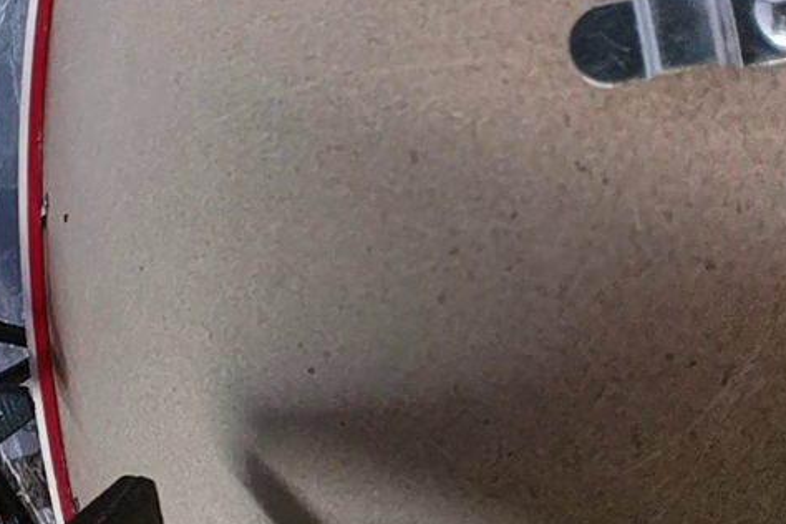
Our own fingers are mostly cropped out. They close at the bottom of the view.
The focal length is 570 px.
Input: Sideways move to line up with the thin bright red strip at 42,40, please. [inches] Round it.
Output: Roughly 6 inches to the left for the thin bright red strip at 42,40.
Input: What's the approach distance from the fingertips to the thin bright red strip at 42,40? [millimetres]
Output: About 193 millimetres, forward only.
